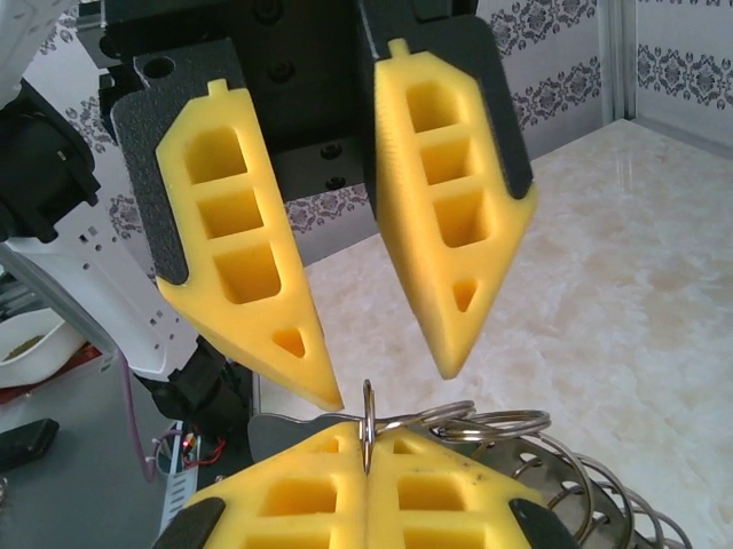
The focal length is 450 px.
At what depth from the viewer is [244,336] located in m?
0.084

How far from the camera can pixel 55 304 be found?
2.303 feet

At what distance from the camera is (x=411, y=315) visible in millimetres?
609

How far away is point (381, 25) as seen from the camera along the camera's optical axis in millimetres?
95

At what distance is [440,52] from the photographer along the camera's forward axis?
0.312 feet

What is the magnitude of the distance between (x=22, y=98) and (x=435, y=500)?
1.284ft

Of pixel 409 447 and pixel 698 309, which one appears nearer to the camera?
pixel 409 447

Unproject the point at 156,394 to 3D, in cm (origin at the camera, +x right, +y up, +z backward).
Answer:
(-22.7, -12.4, -48.3)

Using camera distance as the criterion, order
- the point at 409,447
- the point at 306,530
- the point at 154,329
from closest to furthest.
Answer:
the point at 306,530, the point at 409,447, the point at 154,329

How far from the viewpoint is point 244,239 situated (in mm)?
87

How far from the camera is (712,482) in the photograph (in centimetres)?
34.7

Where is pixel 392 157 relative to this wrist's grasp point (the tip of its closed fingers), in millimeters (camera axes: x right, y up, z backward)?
(5, 61, -2)

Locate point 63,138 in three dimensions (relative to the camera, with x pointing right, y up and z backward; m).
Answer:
(-0.232, 0.107, -0.341)

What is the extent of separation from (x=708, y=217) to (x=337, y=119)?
593 mm

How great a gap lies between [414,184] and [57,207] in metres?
0.361

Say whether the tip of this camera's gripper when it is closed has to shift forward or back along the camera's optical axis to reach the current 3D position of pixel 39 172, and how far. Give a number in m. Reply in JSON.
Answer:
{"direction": "forward", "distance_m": 0.235}

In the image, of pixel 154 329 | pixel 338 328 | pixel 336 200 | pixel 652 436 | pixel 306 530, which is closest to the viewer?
pixel 306 530

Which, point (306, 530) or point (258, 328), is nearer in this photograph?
point (306, 530)

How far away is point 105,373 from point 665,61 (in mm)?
1045

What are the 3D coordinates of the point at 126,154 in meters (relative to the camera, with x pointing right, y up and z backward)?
(-0.047, 0.024, -0.087)

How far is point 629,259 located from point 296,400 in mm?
446

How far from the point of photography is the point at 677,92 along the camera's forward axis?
68.5 centimetres

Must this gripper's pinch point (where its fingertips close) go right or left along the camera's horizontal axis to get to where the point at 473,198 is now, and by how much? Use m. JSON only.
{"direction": "right", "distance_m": 0.021}

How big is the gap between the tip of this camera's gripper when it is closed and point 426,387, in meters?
0.435

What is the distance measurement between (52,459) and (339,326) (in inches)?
18.71

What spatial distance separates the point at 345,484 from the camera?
6.8 cm

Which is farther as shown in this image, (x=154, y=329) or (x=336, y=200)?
(x=336, y=200)
